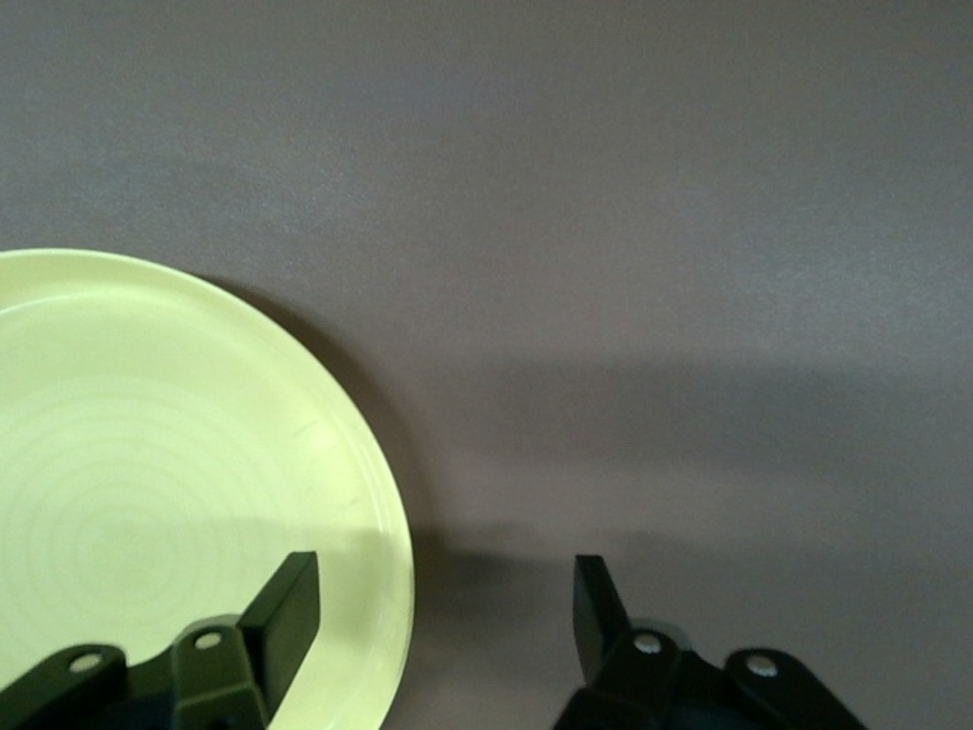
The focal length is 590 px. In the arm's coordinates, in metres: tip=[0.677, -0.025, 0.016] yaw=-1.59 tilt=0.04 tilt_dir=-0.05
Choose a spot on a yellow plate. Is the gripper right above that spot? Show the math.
Yellow plate: pixel (151, 485)
Where the gripper would land: (454, 558)
Error right in the image ≈ -0.090 m
Error up in the image ≈ 0.025 m
Image right, in the arm's axes = (cos(yaw), sin(yaw)) = (cos(-1.59), sin(-1.59)) = (-0.019, -1.000)
Image up, in the arm's axes = (-sin(yaw), cos(yaw)) = (1.000, -0.019)
Move = error right × image right + error up × image up = -0.090 × (-0.019, -1.000) + 0.025 × (1.000, -0.019) = (0.027, 0.090) m
New position = tip + move = (0.677, -0.025) + (0.027, 0.090) = (0.704, 0.065) m
Distance to move = √(0.027² + 0.090²) = 0.094 m
Lined up (within 0.02 m)? 0.094 ≥ 0.02, so no
